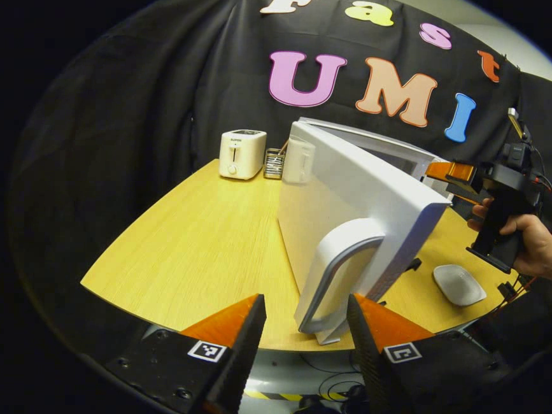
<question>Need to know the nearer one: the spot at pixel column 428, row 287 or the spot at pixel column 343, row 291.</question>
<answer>spot at pixel column 343, row 291</answer>
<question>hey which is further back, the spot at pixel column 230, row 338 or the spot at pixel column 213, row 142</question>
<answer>spot at pixel column 213, row 142</answer>
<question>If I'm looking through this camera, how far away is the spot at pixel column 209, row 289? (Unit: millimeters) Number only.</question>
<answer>265</answer>
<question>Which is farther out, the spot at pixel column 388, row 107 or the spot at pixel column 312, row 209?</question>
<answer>spot at pixel column 388, row 107</answer>
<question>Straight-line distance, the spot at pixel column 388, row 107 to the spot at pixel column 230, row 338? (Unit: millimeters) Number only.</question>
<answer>909</answer>
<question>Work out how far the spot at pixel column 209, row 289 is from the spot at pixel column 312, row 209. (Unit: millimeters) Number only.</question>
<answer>196</answer>
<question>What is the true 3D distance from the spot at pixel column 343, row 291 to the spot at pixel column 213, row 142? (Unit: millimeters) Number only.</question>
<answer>842</answer>
